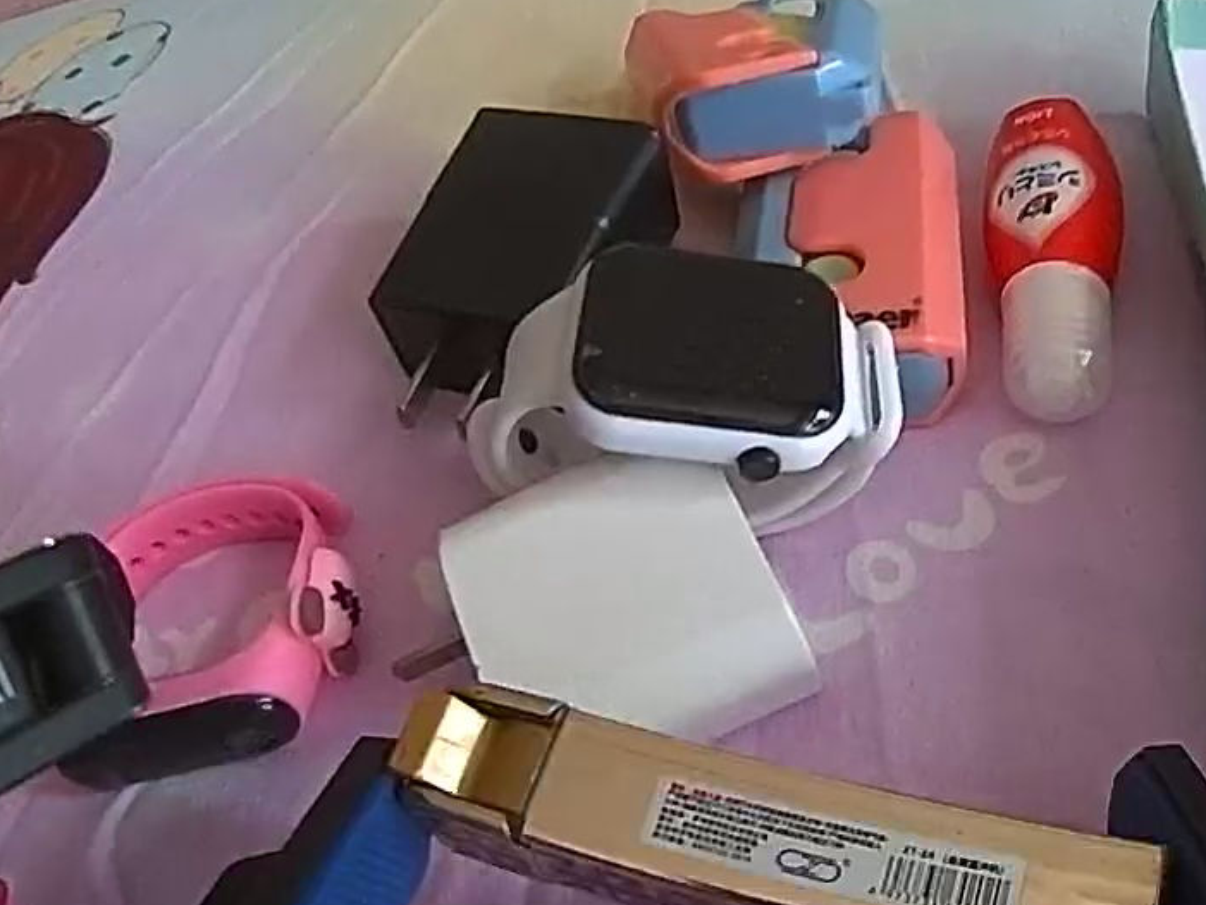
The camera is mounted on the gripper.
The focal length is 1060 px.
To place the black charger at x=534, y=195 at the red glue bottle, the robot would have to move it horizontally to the right in the image.
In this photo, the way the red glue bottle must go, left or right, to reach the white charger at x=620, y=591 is left.
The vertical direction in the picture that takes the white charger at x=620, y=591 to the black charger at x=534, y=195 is up.
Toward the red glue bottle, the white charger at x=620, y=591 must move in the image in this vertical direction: up.
